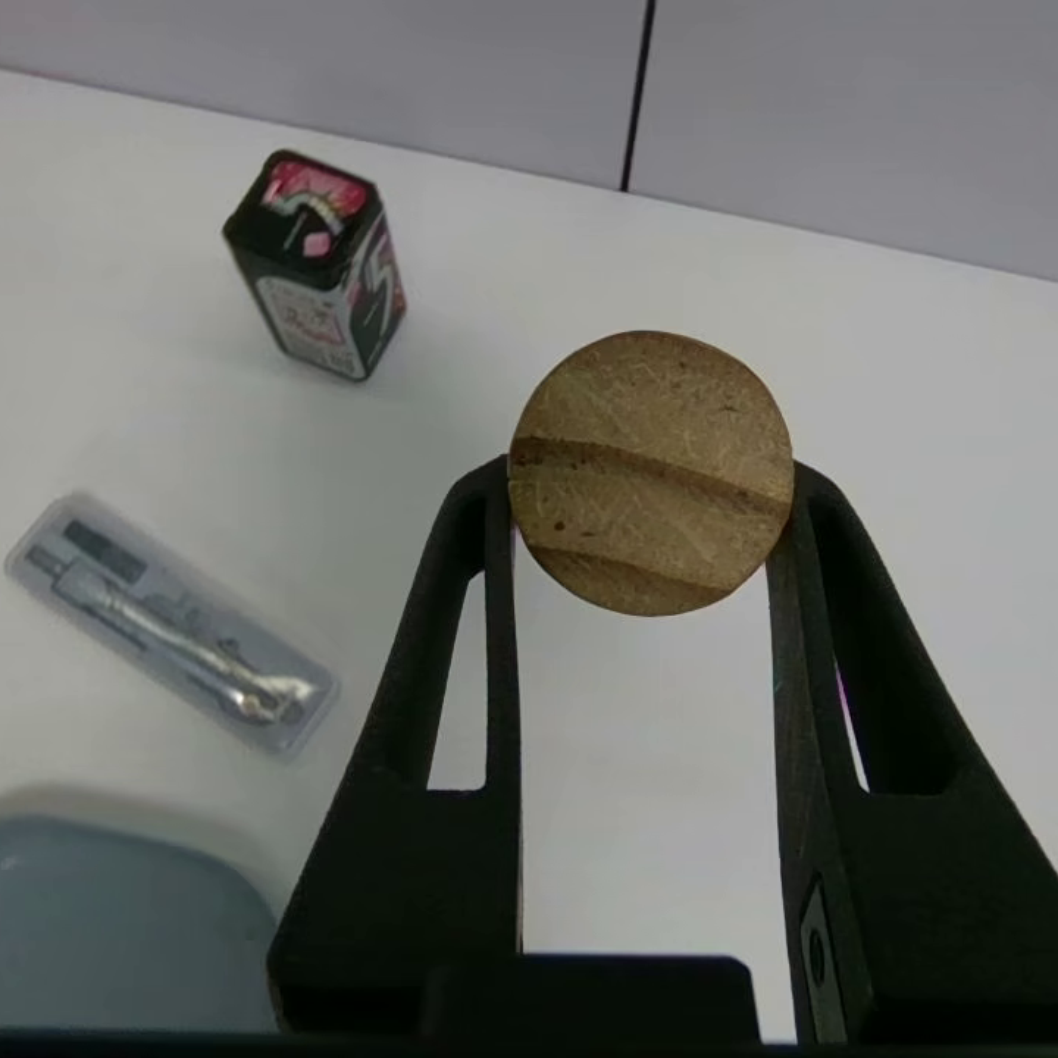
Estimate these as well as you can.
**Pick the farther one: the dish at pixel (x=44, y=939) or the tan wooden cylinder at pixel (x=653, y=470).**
dish

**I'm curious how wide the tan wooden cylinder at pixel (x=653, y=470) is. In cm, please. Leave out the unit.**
2.6

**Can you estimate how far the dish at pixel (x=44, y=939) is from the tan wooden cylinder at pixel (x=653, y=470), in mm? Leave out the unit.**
320

